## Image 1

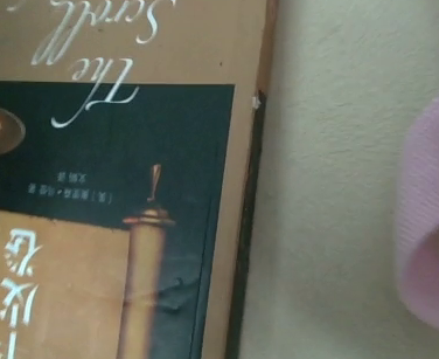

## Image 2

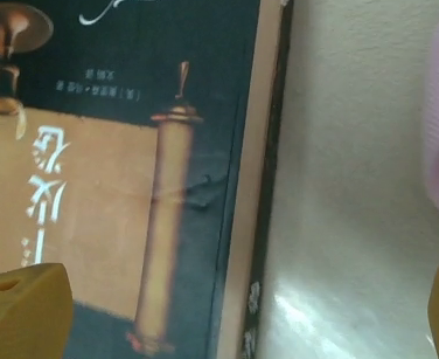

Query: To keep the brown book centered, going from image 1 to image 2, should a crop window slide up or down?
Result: up
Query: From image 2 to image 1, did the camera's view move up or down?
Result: up
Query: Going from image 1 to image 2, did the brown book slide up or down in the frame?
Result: up
